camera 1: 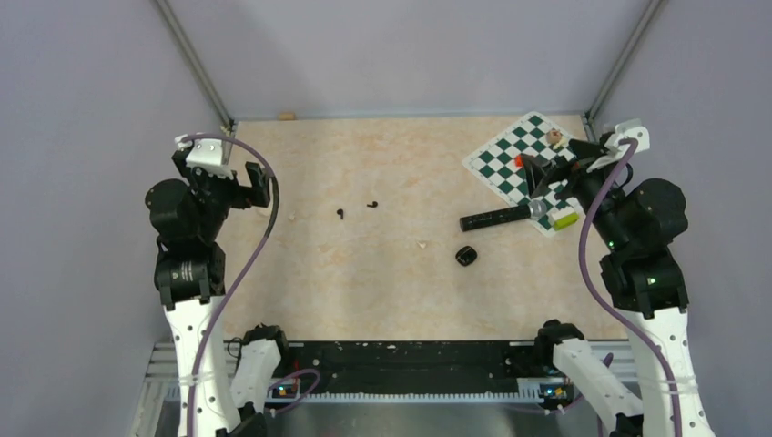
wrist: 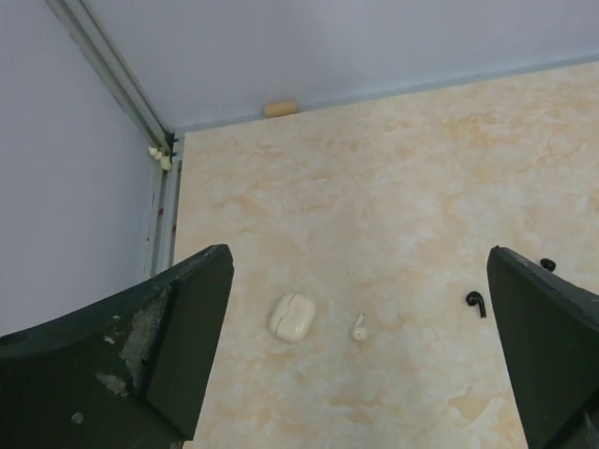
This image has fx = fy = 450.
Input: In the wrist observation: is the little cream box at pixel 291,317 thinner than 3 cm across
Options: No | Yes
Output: No
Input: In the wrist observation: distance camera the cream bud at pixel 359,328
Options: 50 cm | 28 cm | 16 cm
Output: 50 cm
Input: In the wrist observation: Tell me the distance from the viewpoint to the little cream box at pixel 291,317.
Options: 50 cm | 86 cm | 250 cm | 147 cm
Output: 50 cm
